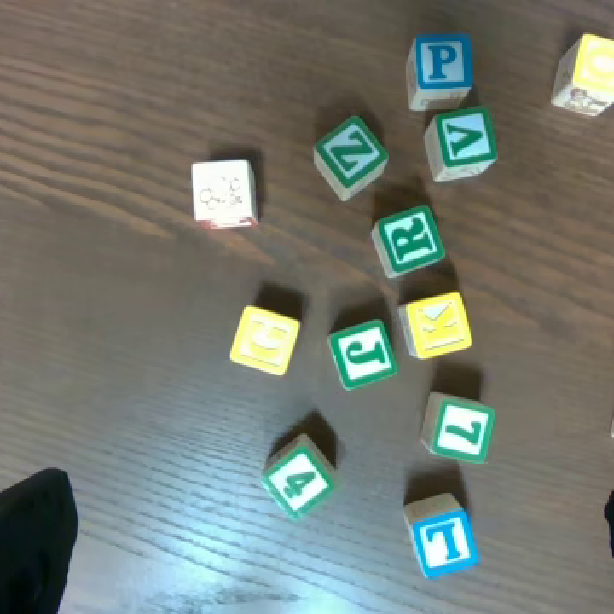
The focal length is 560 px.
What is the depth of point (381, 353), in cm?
29.0
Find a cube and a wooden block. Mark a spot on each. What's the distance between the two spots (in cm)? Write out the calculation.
Cube: at (439, 522), depth: about 28.9 cm
Wooden block: at (457, 425), depth: about 29.1 cm
Difference in the image plane: about 5.2 cm
Depth difference = 29.1 - 28.9 = 0.2 cm
Straight-line distance = sqrt(difference in the image plane^2 + depth difference^2) = sqrt(5.2^2 + 0.2^2) = 5.2 cm
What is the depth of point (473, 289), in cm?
32.4
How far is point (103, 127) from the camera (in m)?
0.320
